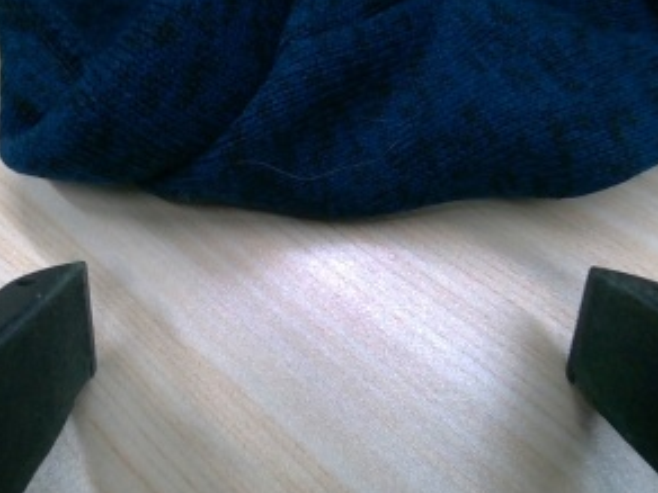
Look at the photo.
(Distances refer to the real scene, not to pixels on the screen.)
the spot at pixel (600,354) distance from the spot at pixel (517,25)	3in
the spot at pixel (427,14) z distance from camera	4in
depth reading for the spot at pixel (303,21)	4in
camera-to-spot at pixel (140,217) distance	4in
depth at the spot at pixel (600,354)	3in
